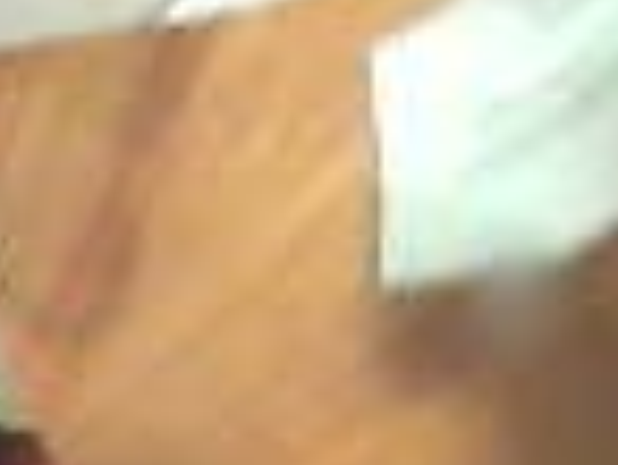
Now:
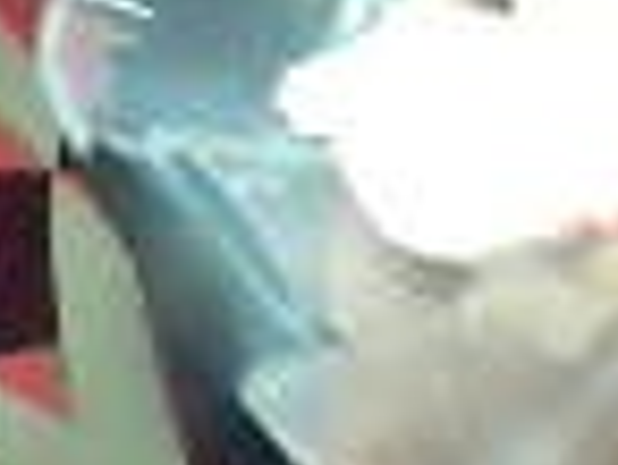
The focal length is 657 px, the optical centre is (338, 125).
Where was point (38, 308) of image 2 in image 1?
out of view
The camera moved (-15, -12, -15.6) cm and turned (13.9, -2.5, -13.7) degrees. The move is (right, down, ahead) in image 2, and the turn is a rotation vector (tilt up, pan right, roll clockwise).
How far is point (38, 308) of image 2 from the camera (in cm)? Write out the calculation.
Match in image 1: out of view, so can't triangulate
Estimated depth ≈ 152.6 cm
